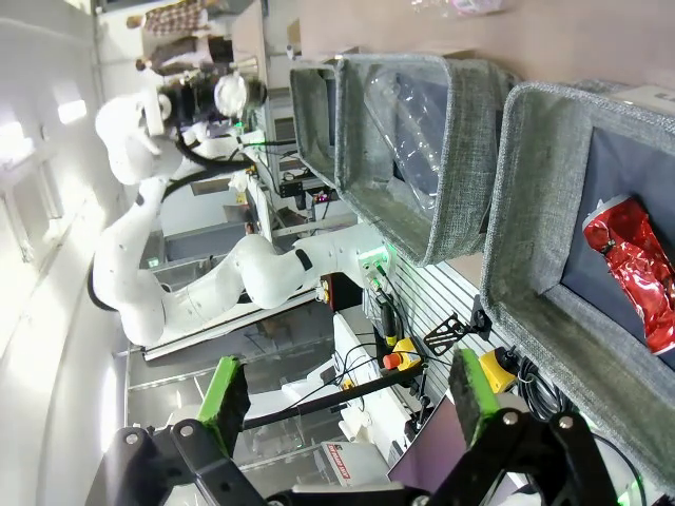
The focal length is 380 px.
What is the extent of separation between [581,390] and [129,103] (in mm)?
775

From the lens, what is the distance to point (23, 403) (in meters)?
1.474

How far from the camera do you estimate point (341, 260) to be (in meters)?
0.998

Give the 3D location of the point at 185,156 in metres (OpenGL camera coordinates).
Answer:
(-0.290, 0.196, -0.669)

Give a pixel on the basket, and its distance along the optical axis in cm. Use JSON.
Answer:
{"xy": [527, 211], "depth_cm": 32.8}

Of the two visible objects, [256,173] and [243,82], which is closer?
[243,82]

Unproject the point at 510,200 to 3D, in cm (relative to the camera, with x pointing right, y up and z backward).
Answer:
(15.0, 5.1, -30.7)

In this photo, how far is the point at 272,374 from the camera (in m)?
3.610

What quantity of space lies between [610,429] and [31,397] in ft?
8.083

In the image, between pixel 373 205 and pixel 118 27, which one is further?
pixel 118 27

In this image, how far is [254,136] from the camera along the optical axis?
2131 millimetres

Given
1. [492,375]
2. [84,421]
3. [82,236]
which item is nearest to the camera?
[492,375]

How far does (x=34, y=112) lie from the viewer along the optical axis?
7.277ft

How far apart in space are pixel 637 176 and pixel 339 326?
1114 mm

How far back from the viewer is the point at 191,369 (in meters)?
3.483

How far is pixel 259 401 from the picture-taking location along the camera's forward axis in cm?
131.0

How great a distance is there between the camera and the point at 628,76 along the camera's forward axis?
8.61 inches

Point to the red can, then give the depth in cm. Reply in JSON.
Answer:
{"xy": [638, 269], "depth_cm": 21.7}

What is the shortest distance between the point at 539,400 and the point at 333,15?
83.9 centimetres
